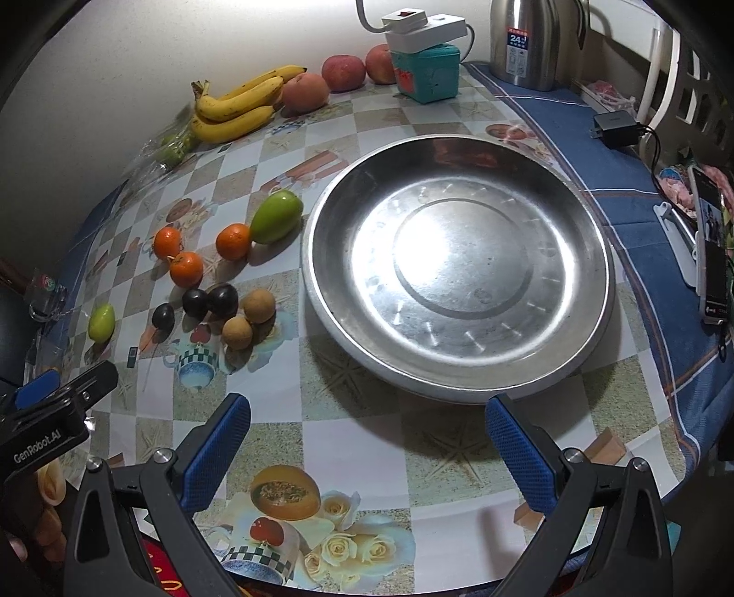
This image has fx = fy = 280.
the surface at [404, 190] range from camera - 0.242 m
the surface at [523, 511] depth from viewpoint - 0.124 m
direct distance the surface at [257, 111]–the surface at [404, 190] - 0.309 m
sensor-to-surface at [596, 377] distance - 0.150 m
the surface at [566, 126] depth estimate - 0.253 m
